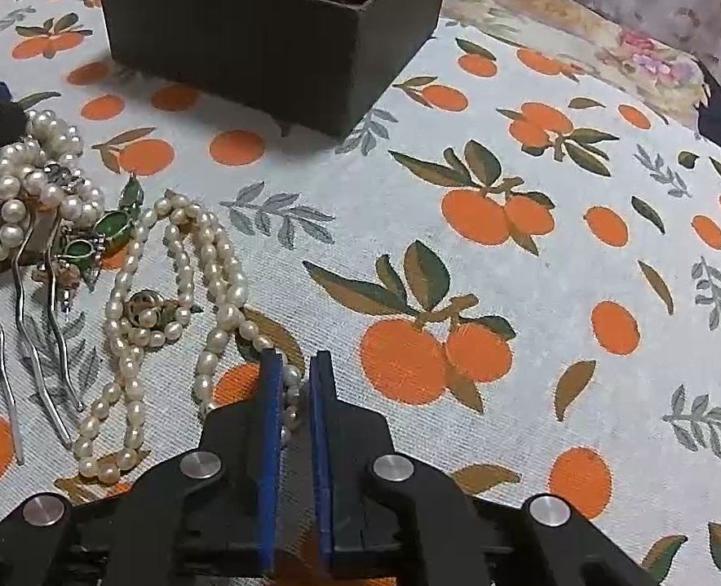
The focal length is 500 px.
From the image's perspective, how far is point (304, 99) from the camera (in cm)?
18.0

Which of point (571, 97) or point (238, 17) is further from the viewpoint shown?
point (571, 97)

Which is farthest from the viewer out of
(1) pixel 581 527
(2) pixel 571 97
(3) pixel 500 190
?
(2) pixel 571 97

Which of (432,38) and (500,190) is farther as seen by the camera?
(432,38)

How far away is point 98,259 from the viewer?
142 millimetres

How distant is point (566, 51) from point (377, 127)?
99.1 cm

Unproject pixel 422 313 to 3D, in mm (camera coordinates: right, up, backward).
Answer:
(18, -6, -150)

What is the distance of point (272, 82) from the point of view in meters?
0.180

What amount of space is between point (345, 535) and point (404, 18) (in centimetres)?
19.3

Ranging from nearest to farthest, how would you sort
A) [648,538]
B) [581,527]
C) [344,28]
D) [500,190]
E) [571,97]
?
1. [581,527]
2. [648,538]
3. [344,28]
4. [500,190]
5. [571,97]

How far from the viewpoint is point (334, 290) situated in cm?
15.0

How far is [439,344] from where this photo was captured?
14.5 cm

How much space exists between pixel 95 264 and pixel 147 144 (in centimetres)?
5.9

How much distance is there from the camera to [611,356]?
151 mm

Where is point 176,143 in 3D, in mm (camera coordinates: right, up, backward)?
(-70, 57, -177)

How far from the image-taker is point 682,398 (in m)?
0.145

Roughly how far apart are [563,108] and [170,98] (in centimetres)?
19.1

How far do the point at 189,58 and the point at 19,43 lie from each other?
5.23 inches

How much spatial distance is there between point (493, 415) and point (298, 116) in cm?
13.2

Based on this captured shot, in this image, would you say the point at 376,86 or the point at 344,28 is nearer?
the point at 344,28

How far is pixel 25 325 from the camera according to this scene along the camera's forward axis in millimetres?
125

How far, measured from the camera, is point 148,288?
0.460ft

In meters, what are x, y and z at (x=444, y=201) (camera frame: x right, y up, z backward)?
(0.031, 0.033, -0.179)
